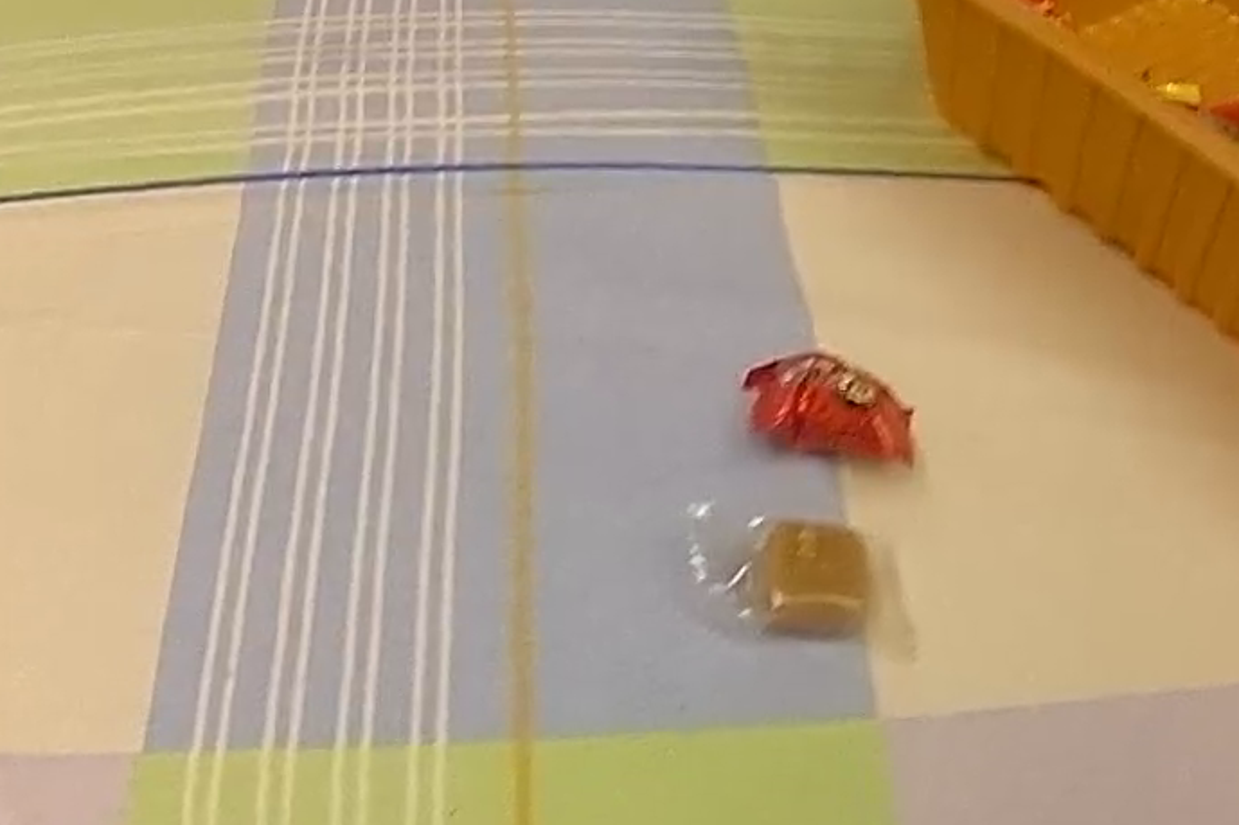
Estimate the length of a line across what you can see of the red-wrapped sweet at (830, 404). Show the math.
Real size ≈ 3.8 cm
Endpoints: (749, 394), (911, 414)
Size in the image = √((911 − 749)² + (414 − 394)²) = 163 px
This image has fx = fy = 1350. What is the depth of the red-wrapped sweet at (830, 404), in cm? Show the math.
Depth = focal length × real size ÷ size in the image = 1350 × 3.8 ÷ 163 = 31.5 cm
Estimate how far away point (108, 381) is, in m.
0.290
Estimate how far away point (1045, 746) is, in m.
0.275
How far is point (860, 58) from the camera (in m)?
0.408
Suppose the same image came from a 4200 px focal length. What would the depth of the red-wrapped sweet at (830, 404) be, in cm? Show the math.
Depth = focal length × real size ÷ size in the image = 4200 × 3.8 ÷ 163 = 97.9 cm
